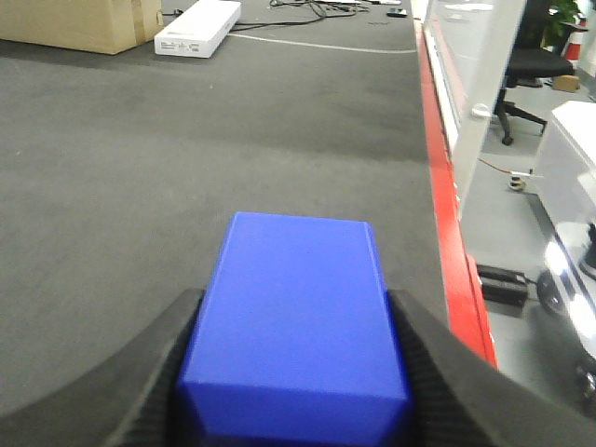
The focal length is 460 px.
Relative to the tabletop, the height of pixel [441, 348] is 0.249 metres.
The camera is 0.321 metres above the tabletop.
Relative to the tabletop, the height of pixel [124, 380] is 0.251 metres.
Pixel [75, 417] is 0.253 metres above the tabletop.
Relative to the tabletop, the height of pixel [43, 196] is 0.000 metres.
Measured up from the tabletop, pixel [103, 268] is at 0.000 metres.
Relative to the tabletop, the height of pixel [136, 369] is 0.249 metres.
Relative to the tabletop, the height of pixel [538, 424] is 0.257 metres.
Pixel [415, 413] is 0.240 metres above the tabletop.
